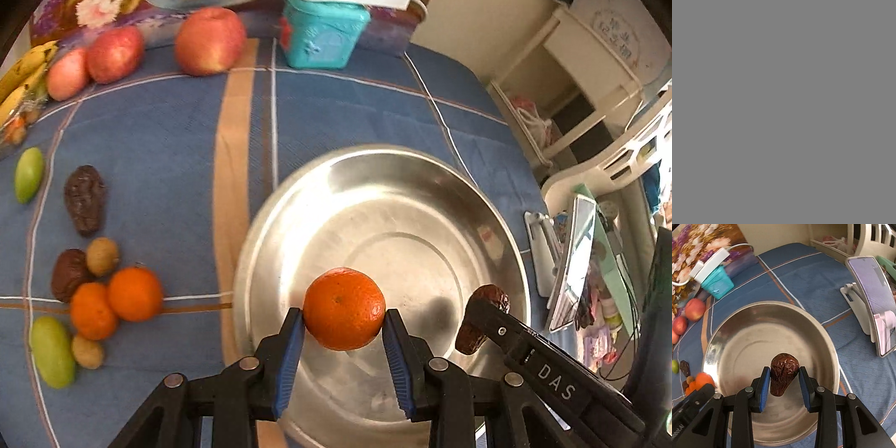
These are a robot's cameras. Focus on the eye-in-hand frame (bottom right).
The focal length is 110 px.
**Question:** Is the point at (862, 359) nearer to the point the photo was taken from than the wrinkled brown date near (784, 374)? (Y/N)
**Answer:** N.

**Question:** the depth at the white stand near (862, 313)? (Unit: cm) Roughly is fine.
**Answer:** 15

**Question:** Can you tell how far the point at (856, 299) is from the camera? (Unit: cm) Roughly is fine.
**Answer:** 16

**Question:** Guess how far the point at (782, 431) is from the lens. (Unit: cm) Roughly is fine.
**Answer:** 11

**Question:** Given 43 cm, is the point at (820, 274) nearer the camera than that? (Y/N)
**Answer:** Y.

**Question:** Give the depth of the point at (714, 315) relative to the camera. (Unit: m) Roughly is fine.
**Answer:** 0.24

